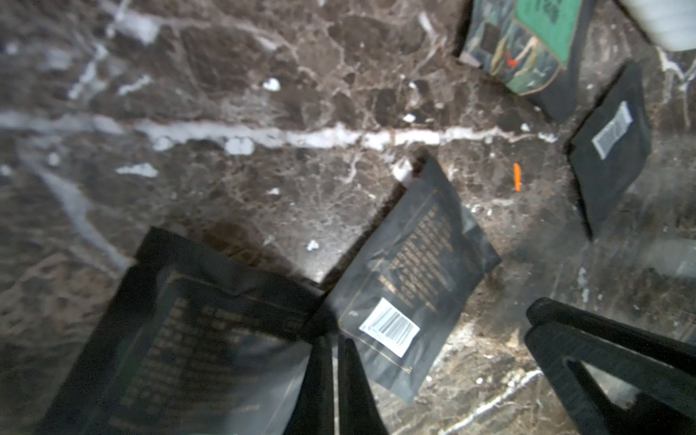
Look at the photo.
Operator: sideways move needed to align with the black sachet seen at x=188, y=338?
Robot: 48 mm to the left
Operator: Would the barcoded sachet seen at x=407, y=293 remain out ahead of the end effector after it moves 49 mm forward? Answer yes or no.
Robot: No
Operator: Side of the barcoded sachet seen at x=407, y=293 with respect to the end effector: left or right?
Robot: Right
